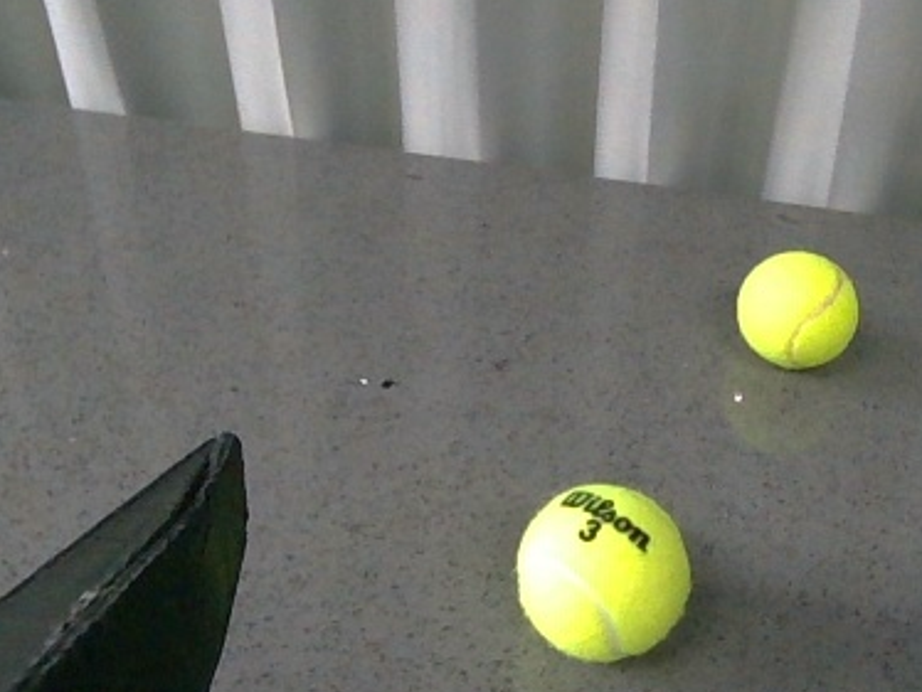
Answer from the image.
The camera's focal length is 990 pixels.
the tennis ball at (605, 572) grip opening (cm) = 6.7
sensor-to-tennis ball at (605, 572) distance (cm) = 35.8
